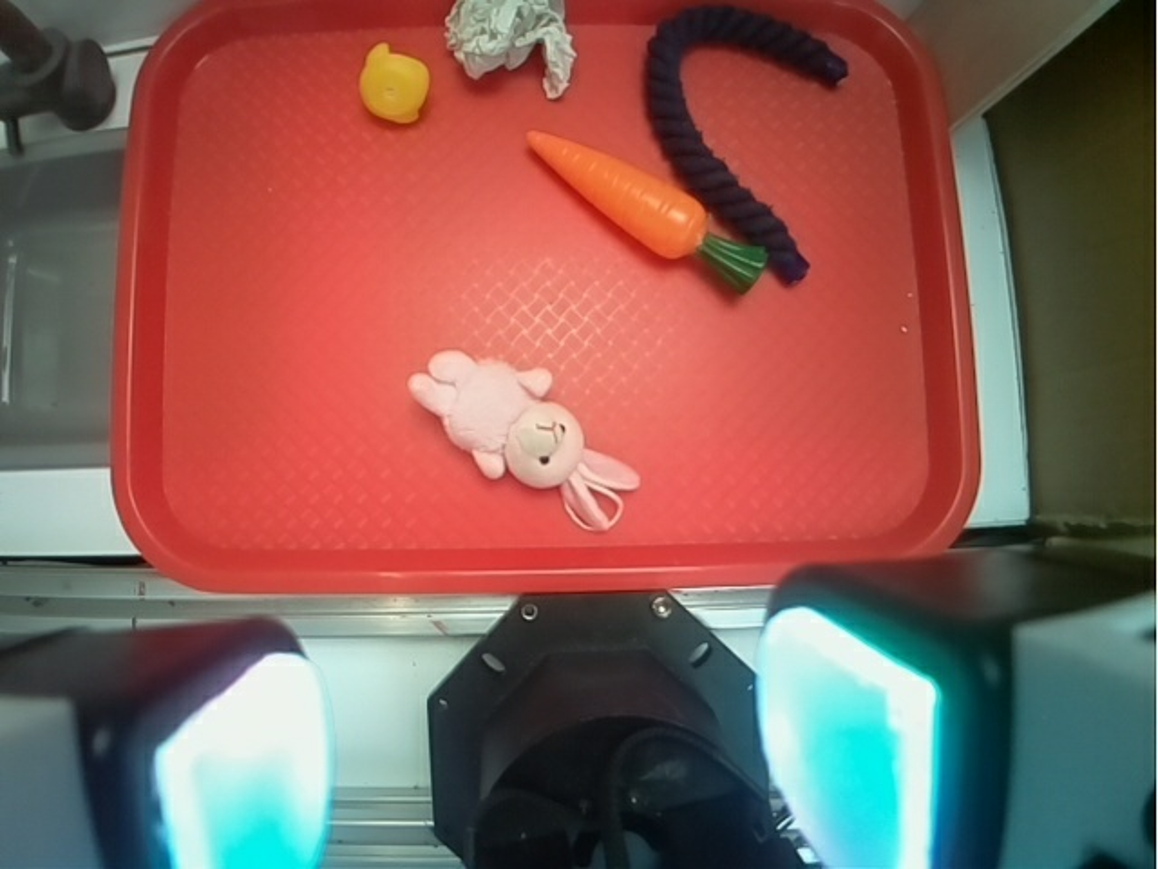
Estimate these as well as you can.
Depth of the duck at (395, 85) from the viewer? ~27.1cm
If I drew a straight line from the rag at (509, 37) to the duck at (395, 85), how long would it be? ~5.7cm
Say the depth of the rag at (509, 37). ~26.1cm
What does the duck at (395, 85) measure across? ~3.3cm
